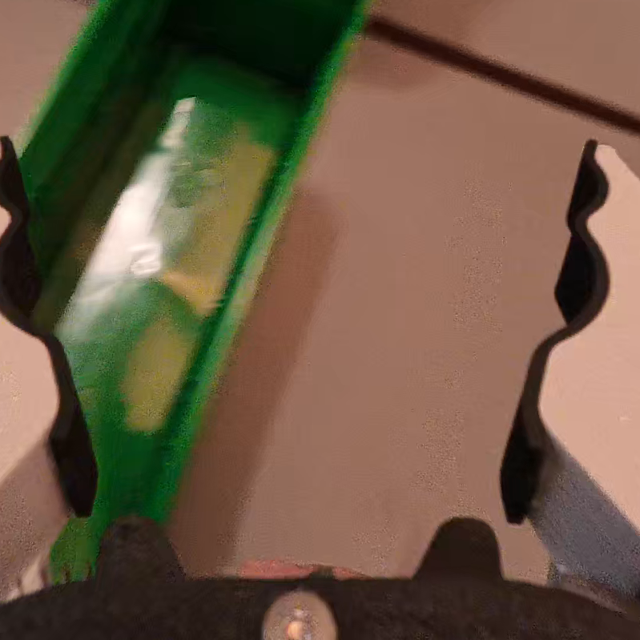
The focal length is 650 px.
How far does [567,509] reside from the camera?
7.5cm

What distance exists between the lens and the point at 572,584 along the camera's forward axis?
0.08 m

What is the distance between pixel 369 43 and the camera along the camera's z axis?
476 millimetres

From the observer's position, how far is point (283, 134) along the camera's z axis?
0.35 m

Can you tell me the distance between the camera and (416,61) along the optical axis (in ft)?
1.58

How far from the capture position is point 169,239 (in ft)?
1.09

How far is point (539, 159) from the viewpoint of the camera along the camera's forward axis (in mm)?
491
